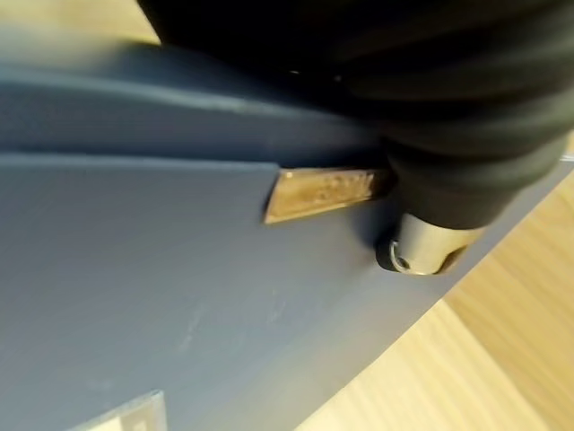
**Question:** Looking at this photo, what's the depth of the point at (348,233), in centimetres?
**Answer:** 8.8 cm.

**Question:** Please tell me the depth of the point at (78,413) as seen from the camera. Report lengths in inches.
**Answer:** 2.9 in.

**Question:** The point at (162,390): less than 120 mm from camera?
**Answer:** Yes.

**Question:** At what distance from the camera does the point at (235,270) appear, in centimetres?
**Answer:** 7.3 cm.

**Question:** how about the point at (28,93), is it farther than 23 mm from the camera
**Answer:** Yes.

